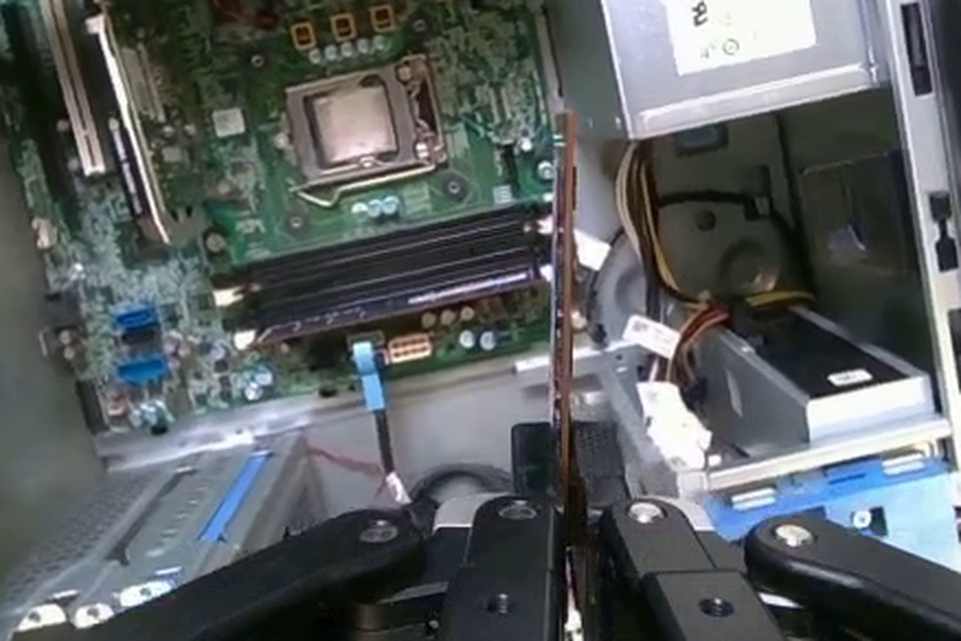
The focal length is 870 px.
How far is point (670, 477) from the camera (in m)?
0.28
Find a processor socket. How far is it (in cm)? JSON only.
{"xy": [365, 126], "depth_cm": 39.5}
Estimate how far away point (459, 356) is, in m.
0.41
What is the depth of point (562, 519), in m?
0.12
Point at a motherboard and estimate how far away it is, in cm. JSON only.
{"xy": [277, 97], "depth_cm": 39.7}
